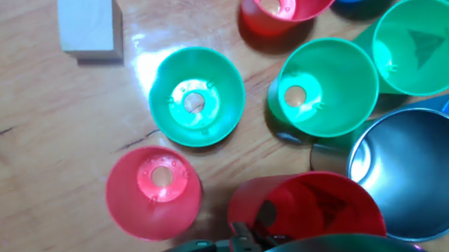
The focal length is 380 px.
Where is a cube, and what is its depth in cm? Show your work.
Pixel: (89, 10)
Endpoints: (58, 26), (121, 26)
Apparent span = 121 − 58 = 63 px
Real span ≈ 5.8 cm
Depth = focal length × real span ÷ apparent span = 380 × 5.8 ÷ 63 = 35.0 cm
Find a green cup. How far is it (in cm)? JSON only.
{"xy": [404, 42], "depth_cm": 35.8}
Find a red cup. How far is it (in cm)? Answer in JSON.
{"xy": [154, 210], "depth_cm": 37.4}
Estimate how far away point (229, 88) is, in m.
0.34
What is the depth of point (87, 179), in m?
0.40
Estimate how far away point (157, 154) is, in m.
0.39
